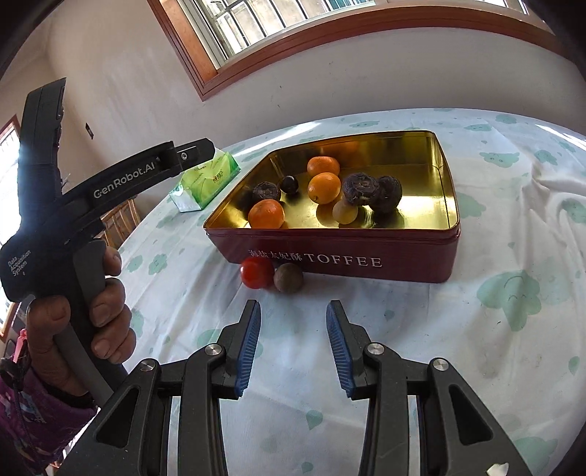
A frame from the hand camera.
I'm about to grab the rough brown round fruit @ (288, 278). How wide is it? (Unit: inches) 1.0 in.
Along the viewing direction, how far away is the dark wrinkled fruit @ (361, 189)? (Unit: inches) 7.4 in.
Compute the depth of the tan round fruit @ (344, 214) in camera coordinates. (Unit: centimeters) 20.8 cm.
